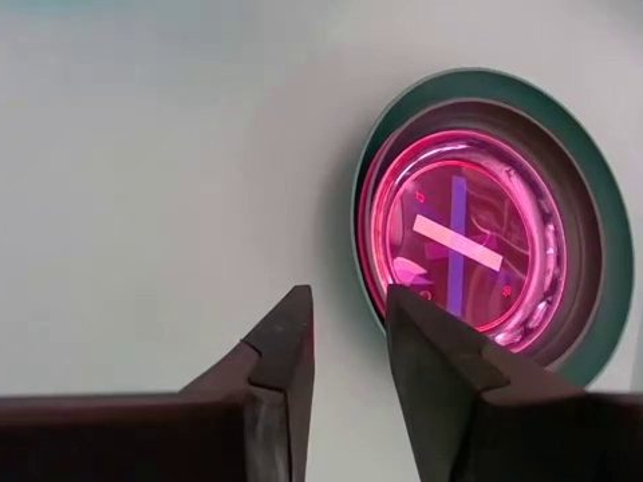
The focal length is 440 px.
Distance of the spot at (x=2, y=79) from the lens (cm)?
25.1 cm
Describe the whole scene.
Round dishes are nested together on the right side of a pale, mostly empty surface: a dark green one outermost, a dark grey one inside it, and a see-through pink one on top with two crossed strips at its centre. The dark jaws of a gripper reach in from the bottom edge. A blurry patch of light blue-green shows at the top left.
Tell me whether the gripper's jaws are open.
Yes, they are open.
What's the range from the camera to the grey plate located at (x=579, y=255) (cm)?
34.0 cm
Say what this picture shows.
A dark two-jawed gripper is near a nested stack of round dishes on a pale surface, with a shiny see-through pink one on top.
